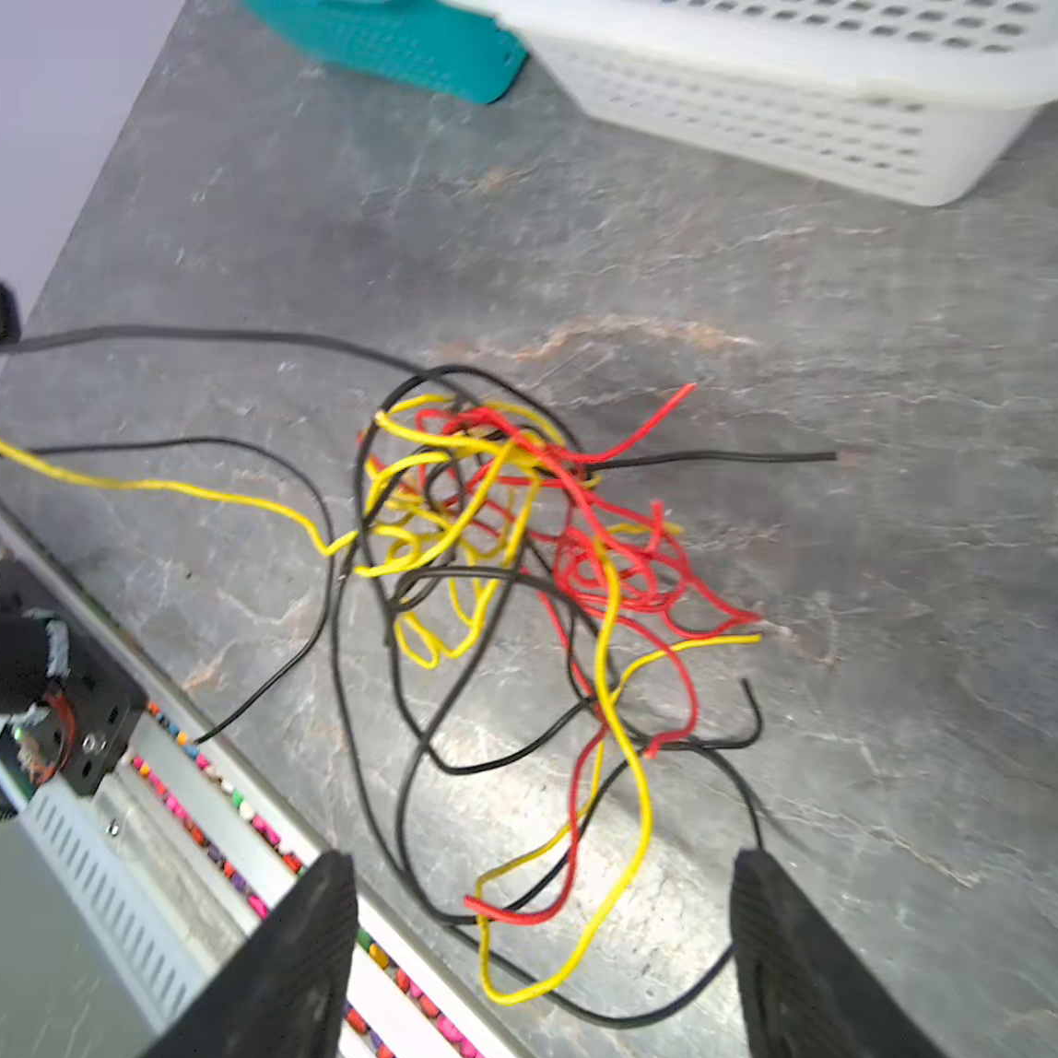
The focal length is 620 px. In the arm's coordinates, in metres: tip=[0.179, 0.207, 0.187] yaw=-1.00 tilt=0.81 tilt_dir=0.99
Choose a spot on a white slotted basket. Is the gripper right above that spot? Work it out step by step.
White slotted basket: pixel (946, 71)
Where the gripper would land: (707, 771)
Error right in the picture ≈ 0.091 m
Error up in the picture ≈ 0.179 m
Picture right, in the arm's axes = (cos(yaw), sin(yaw)) = (cos(-1.00), sin(-1.00)) = (0.540, -0.841)
Picture up, in the arm's axes = (-sin(yaw), cos(yaw)) = (0.841, 0.540)
Move = error right * picture right + error up * picture up = 0.091 * (0.540, -0.841) + 0.179 * (0.841, 0.540) = (0.200, 0.020) m
Target = tip + move = (0.179, 0.207) + (0.200, 0.020) = (0.379, 0.227) m
Length of the move = sqrt(0.200^2 + 0.020^2) = 0.201 m
Lined up (within 0.02 m)? 0.201 >= 0.02, so no
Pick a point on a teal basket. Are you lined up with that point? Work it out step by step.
Teal basket: pixel (424, 43)
Where the gripper would land: (707, 771)
Error right in the picture ≈ -0.113 m
Error up in the picture ≈ 0.340 m
Picture right, in the arm's axes = (cos(yaw), sin(yaw)) = (cos(-1.00), sin(-1.00)) = (0.540, -0.841)
Picture up, in the arm's axes = (-sin(yaw), cos(yaw)) = (0.841, 0.540)
Move = error right * picture right + error up * picture up = -0.113 * (0.540, -0.841) + 0.340 * (0.841, 0.540) = (0.225, 0.279) m
Target = tip + move = (0.179, 0.207) + (0.225, 0.279) = (0.404, 0.486) m
Length of the move = sqrt(0.225^2 + 0.279^2) = 0.358 m
Lined up (within 0.02 m)? 0.358 >= 0.02, so no
